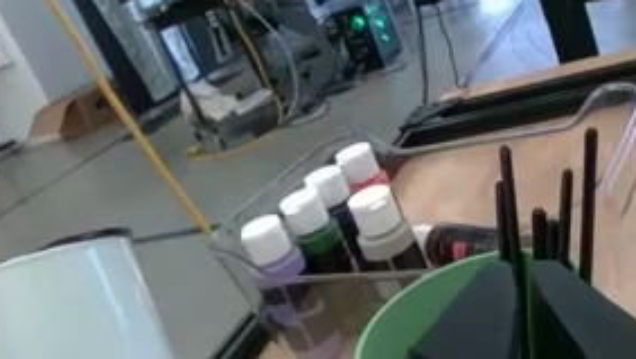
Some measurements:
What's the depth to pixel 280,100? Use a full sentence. Pixel 280,100 is at a depth of 4.85 metres.
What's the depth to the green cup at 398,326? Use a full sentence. The green cup at 398,326 is at a depth of 0.27 metres.
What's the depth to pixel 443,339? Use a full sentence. Pixel 443,339 is at a depth of 0.08 metres.
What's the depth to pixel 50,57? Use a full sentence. Pixel 50,57 is at a depth of 6.05 metres.
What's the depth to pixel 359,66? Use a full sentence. Pixel 359,66 is at a depth of 5.06 metres.
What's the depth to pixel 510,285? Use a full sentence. Pixel 510,285 is at a depth of 0.09 metres.
